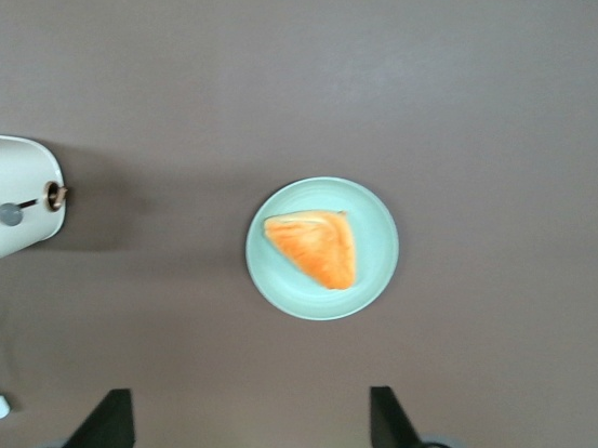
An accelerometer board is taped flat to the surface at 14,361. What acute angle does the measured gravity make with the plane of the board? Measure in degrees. 90°
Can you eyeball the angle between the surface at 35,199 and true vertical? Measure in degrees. 1°
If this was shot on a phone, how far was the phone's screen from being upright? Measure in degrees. 76°
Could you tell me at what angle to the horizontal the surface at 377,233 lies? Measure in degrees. 12°
